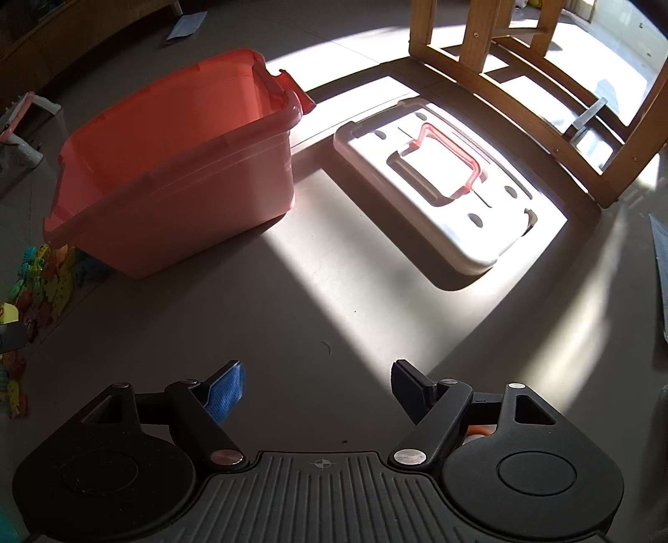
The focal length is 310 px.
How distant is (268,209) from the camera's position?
350 mm

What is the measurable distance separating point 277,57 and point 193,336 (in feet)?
1.987

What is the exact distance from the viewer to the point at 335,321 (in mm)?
328

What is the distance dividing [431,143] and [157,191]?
0.363 m

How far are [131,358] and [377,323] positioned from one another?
0.970ft

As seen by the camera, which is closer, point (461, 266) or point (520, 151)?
point (461, 266)

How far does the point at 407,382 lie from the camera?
110 mm

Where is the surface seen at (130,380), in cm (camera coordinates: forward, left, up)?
(31.9, 22.7, -10.8)

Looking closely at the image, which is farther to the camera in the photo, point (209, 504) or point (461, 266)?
point (461, 266)

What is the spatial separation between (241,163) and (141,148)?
20.4cm

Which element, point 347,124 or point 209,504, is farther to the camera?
point 347,124

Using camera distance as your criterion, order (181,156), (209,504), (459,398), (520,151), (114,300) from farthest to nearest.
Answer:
1. (520,151)
2. (114,300)
3. (181,156)
4. (459,398)
5. (209,504)

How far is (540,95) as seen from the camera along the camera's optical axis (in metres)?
0.469

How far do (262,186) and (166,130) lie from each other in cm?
18.2

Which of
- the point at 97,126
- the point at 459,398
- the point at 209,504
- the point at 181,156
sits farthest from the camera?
the point at 97,126

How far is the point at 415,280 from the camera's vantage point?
338mm

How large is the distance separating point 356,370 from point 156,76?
825 millimetres

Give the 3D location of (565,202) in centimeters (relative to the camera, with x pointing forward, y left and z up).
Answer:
(36.4, -39.5, 14.3)

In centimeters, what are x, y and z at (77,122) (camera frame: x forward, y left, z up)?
(56.5, 65.7, 46.5)

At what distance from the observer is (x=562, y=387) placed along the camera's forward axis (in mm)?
277

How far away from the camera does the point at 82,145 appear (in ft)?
0.934

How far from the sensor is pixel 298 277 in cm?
34.8

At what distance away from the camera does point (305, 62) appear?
522 mm
